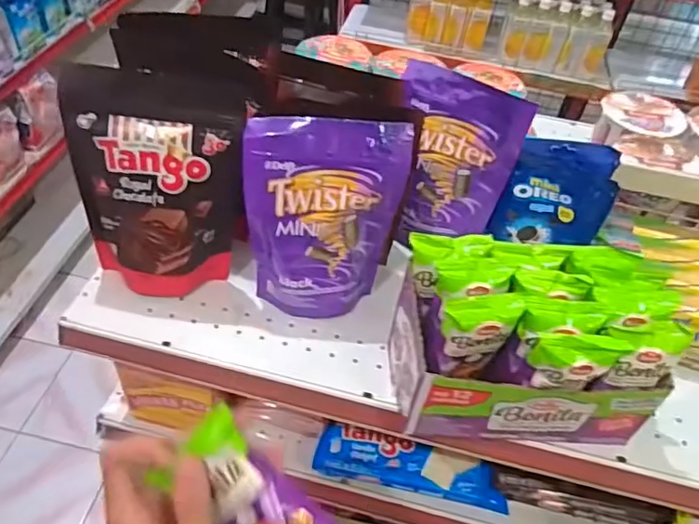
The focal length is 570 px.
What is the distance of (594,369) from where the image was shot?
43.7cm

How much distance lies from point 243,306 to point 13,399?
1.318 meters

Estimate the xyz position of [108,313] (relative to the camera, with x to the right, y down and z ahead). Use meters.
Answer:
(-0.248, 0.053, 0.571)

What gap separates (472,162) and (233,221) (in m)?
0.268

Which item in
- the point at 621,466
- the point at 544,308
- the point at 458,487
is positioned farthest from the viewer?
the point at 458,487

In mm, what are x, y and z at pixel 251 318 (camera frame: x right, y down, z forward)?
(-104, 60, 597)

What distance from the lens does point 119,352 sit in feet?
1.813

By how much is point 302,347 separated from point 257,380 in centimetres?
5.6

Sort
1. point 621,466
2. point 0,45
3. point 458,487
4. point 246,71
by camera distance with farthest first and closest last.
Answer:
point 0,45 > point 458,487 > point 246,71 > point 621,466

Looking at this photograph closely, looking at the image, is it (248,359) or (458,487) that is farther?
(458,487)

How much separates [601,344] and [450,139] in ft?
0.938

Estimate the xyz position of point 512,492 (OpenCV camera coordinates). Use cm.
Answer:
(19.4, 27.6, 68.7)

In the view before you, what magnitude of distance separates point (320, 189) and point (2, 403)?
145.4 cm

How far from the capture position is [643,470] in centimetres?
54.1

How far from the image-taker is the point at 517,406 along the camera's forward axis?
48.9 centimetres

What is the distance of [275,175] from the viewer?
52.7cm

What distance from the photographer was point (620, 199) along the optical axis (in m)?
0.731

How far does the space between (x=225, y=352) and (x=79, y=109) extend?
10.60 inches

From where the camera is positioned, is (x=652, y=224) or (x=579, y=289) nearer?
(x=579, y=289)

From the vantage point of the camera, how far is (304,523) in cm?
35.0

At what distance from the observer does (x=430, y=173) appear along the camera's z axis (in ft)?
2.123

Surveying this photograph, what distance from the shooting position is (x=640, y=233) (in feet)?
2.209

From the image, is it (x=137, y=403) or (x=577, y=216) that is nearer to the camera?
(x=577, y=216)
